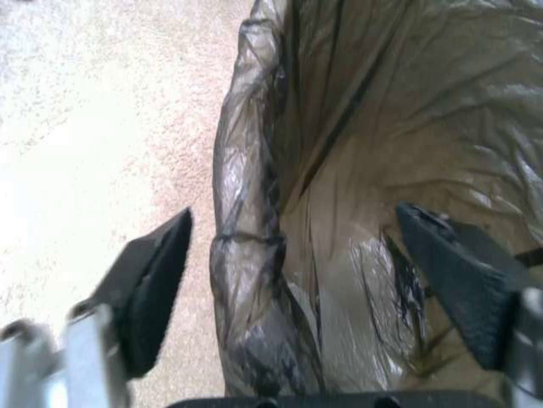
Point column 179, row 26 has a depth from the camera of 0.36 metres.
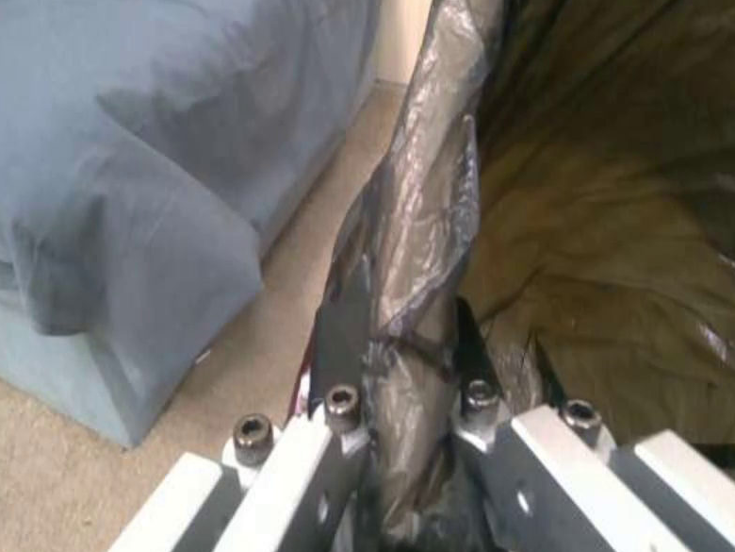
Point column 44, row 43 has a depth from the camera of 0.39 metres.
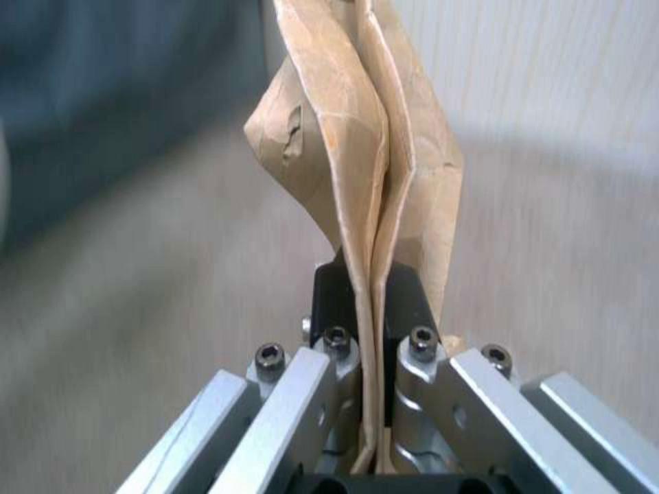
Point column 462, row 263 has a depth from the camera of 0.35 metres.
